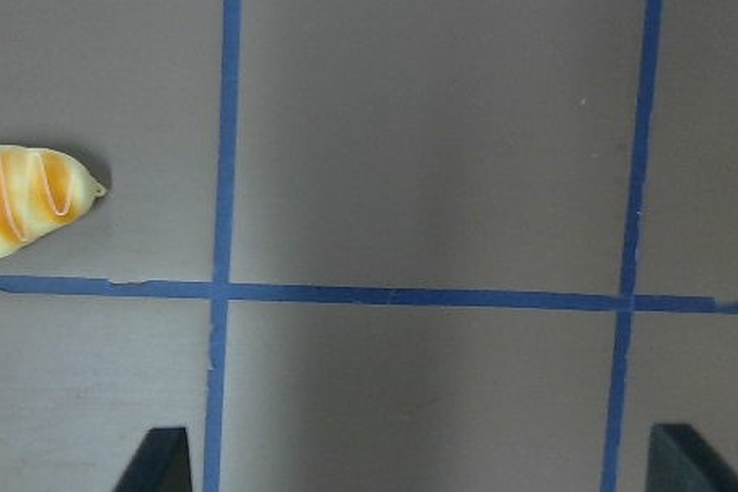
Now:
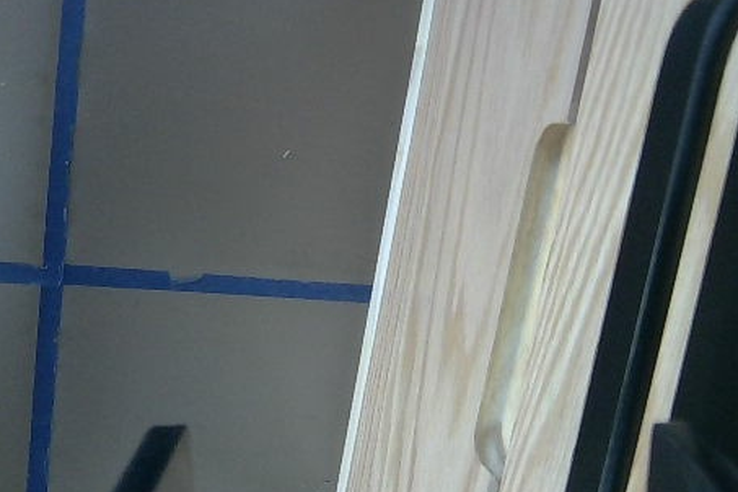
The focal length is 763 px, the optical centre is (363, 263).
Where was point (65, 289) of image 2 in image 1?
[635, 314]
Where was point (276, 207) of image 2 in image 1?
out of view
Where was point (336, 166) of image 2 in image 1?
out of view
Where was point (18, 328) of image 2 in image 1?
[600, 346]
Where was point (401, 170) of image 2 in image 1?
out of view
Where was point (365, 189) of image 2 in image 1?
out of view
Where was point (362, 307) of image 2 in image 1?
out of view
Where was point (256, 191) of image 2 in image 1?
out of view
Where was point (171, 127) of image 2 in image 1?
[717, 179]
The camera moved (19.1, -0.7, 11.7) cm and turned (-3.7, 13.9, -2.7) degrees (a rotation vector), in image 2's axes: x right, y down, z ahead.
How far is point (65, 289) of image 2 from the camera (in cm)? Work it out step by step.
In image 1: (635, 314)
Lens distortion: small
With the camera's turn undone = (635, 314) rotated by (3.7, -13.9, 2.7) degrees = (438, 271)
Shift in x = 438 - 65 = 373 px
Pixels from centre = 438 - 363 = 75 px
Depth = (focal length × move right - pixels from centre × move ahead) / shift = (763 × 19.1 - 75 × 11.7) / 373 = (14573.3 - 877.5) / 373 = 13695.8 / 373 = 36.7 cm
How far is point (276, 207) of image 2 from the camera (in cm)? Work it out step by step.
In image 1: out of view, so can't triangulate
Depth by eye ≈ 39.0 cm
